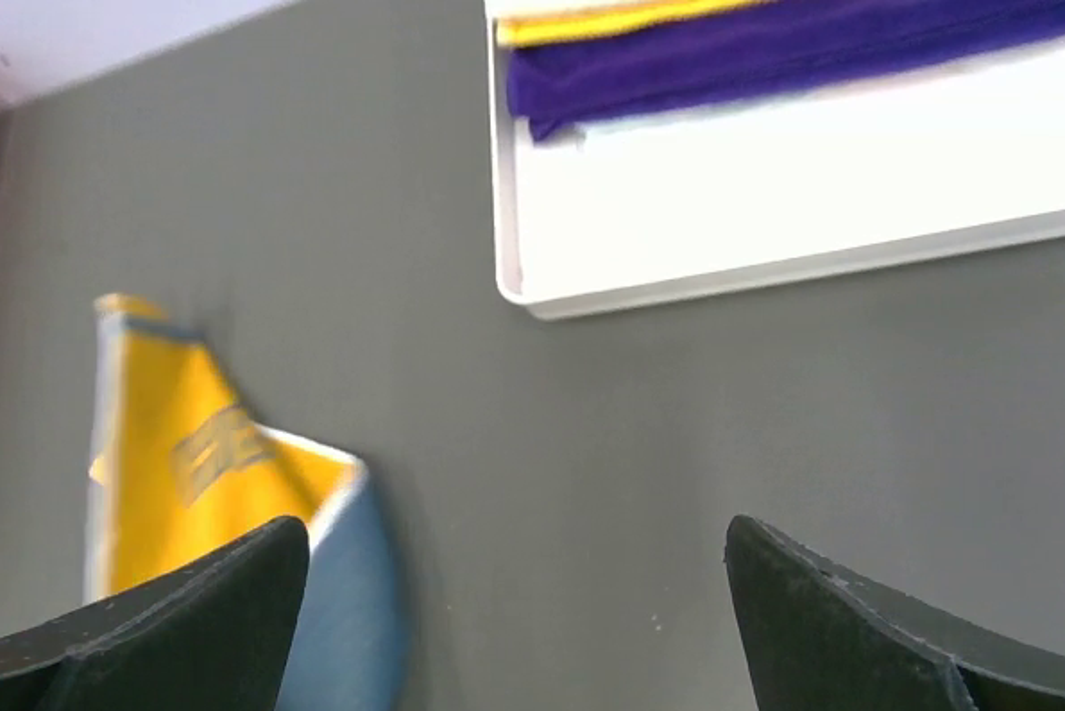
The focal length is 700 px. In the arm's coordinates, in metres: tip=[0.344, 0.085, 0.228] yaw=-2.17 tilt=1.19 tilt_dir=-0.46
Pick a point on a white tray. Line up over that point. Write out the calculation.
White tray: at (972, 156)
Where the gripper would land: (663, 596)
Offset right in the image ≈ 0.157 m
Offset up in the image ≈ 0.190 m
Image right, in the arm's axes = (cos(yaw), sin(yaw)) = (cos(-2.17), sin(-2.17)) = (-0.564, -0.826)
Image up, in the arm's axes = (-sin(yaw), cos(yaw)) = (0.826, -0.564)
Move = offset right × image right + offset up × image up = 0.157 × (-0.564, -0.826) + 0.190 × (0.826, -0.564) = (0.068, -0.237) m
Goal = tip + move = (0.344, 0.085) + (0.068, -0.237) = (0.412, -0.152) m
Distance to move = √(0.068² + (-0.237)²) = 0.247 m
Lined up already (within 0.02 m)? 0.247 ≥ 0.02, so no
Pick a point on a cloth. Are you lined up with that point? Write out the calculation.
Cloth: at (790, 45)
Where the gripper would land: (663, 596)
Offset right in the image ≈ 0.083 m
Offset up in the image ≈ 0.242 m
Image right, in the arm's axes = (cos(yaw), sin(yaw)) = (cos(-2.17), sin(-2.17)) = (-0.564, -0.826)
Image up, in the arm's axes = (-sin(yaw), cos(yaw)) = (0.826, -0.564)
Move = offset right × image right + offset up × image up = 0.083 × (-0.564, -0.826) + 0.242 × (0.826, -0.564) = (0.153, -0.205) m
Goal = tip + move = (0.344, 0.085) + (0.153, -0.205) = (0.497, -0.120) m
Distance to move = √(0.153² + (-0.205)²) = 0.256 m
Lined up (within 0.02 m)? 0.256 ≥ 0.02, so no
